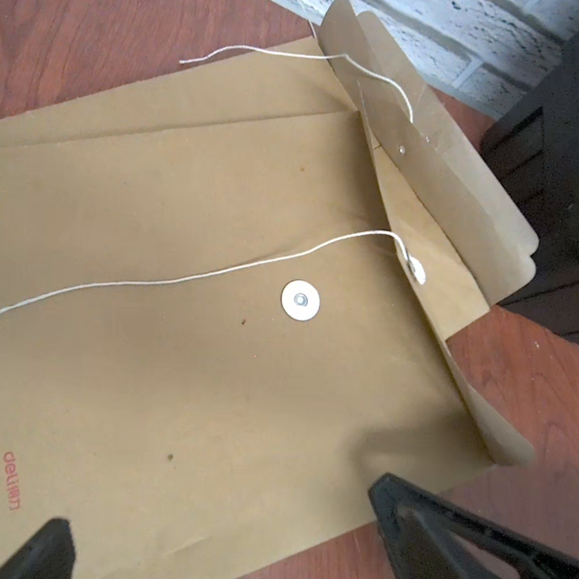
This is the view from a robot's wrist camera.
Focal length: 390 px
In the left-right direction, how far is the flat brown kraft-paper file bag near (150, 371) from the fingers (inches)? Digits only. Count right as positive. -2
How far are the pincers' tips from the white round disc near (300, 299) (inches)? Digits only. 7
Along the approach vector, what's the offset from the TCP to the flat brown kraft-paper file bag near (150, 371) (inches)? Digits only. 5
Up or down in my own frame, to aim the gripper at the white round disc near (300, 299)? down
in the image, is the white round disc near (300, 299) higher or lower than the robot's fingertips higher
